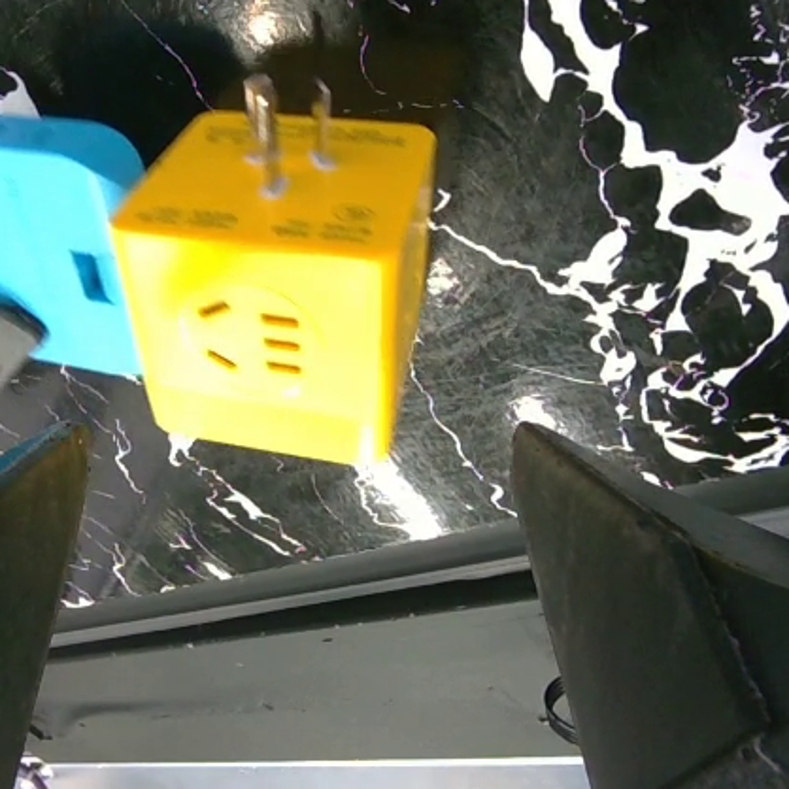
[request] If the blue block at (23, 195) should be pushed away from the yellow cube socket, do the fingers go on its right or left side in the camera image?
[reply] Right.
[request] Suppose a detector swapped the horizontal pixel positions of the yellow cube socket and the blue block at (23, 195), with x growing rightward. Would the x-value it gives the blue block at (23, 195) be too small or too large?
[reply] Too large.
